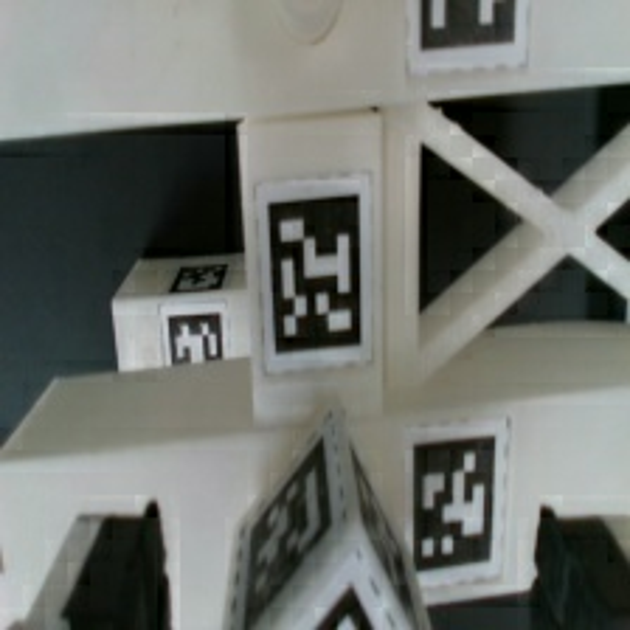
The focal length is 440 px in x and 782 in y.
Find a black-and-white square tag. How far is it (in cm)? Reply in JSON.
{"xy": [316, 234], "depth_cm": 10.0}
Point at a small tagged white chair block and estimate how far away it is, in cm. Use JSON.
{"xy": [167, 310], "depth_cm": 17.1}
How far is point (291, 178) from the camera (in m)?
0.098
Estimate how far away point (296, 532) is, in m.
0.085
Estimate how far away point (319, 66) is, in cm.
9.4
